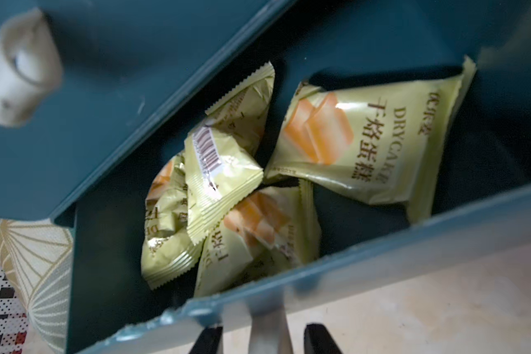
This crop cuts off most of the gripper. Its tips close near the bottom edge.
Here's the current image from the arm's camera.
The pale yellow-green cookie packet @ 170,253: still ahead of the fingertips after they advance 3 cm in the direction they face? Yes.
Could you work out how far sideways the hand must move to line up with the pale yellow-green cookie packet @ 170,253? 4.7 cm left.
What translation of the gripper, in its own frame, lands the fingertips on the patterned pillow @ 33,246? 19.6 cm left; 5.8 cm down; 12.8 cm forward.
